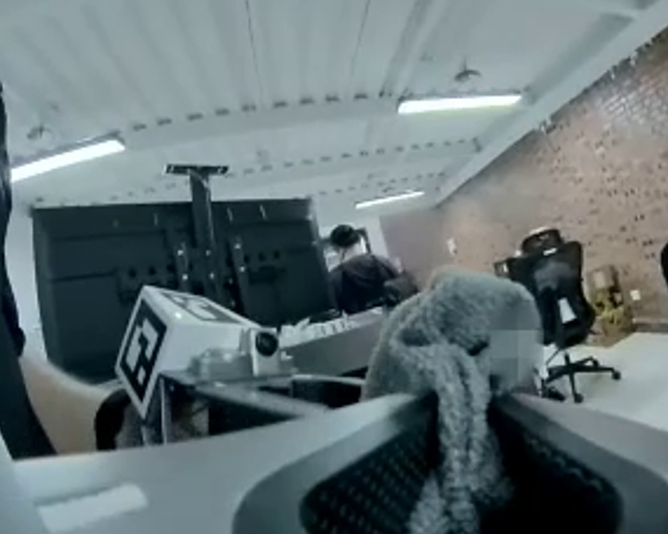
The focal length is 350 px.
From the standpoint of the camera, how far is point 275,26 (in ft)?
7.020

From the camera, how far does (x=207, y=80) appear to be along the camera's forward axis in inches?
103.72

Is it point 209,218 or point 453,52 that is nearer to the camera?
point 209,218

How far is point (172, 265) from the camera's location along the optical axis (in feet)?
4.681

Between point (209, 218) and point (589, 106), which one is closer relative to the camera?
point (209, 218)

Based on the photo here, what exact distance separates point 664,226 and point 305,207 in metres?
2.741

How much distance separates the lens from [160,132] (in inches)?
123.10

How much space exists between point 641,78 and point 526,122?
64.35 inches

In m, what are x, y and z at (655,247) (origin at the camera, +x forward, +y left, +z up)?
(2.133, -2.615, 0.092)

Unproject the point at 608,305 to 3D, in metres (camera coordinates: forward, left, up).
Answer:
(2.661, -2.502, -0.454)

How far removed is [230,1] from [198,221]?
1.404 meters

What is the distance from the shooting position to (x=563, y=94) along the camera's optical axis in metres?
2.721

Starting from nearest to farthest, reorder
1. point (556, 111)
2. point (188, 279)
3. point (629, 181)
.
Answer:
point (188, 279), point (629, 181), point (556, 111)

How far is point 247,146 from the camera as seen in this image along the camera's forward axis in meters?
3.896

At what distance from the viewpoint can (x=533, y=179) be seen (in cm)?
360.2

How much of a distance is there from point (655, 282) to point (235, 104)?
157.79 inches

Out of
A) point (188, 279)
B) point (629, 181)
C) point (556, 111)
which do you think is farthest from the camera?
point (556, 111)

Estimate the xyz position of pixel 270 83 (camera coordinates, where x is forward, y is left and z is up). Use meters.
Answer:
(2.792, 0.589, 1.454)

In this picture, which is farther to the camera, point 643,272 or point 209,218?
point 643,272

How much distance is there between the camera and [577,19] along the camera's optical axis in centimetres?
201.5

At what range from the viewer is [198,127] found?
3146mm

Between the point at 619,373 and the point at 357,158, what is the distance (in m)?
3.892

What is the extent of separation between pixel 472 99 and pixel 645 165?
5.268 ft
